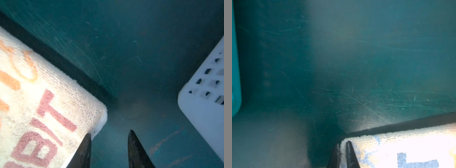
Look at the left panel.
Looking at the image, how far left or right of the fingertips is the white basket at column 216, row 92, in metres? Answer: 0.092 to the right
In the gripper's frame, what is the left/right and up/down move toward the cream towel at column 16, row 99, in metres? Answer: 0.078 to the left; 0.035 up
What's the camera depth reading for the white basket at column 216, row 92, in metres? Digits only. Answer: 0.081
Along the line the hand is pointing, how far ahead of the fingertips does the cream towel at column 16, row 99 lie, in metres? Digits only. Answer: 0.012
